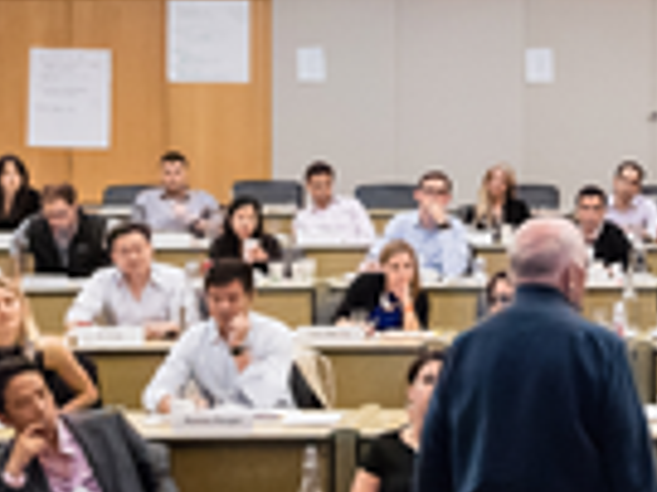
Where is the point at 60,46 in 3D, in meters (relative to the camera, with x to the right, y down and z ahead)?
(-1.94, -1.50, 15.37)

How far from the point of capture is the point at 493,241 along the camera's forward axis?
1116 centimetres

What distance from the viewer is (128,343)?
24.6ft

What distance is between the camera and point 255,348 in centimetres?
672

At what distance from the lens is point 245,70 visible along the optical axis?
1512 centimetres

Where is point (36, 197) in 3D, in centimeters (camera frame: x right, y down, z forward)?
(-171, -30, 1242)

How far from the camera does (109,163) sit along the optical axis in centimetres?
1547

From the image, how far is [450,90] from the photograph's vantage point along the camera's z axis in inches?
584

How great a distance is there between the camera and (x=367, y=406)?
256 inches

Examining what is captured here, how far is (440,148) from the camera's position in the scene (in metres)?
15.0

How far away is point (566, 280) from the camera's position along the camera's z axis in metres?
3.57

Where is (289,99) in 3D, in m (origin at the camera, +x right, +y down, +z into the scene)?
(-0.25, -1.10, 15.07)
